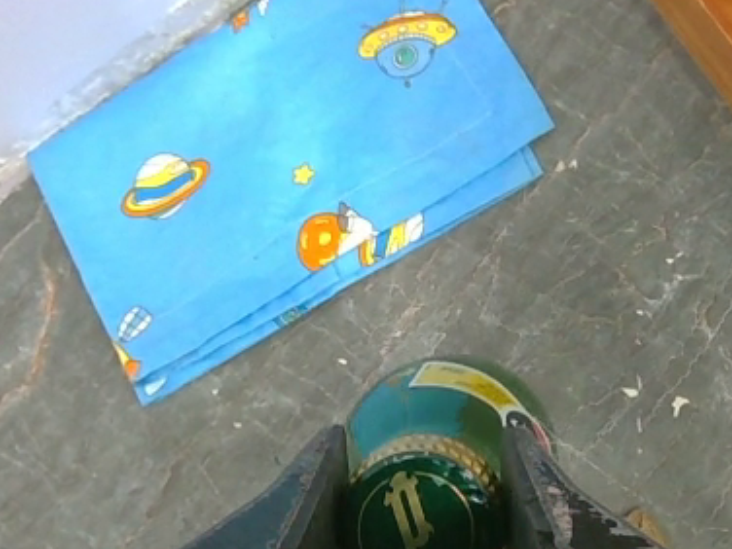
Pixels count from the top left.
Physically, the blue printed cloth at (361, 111) is about 28.5 centimetres in length.
As for the green bottle at (421, 514) and the blue printed cloth at (361, 111), the farther away is the blue printed cloth.
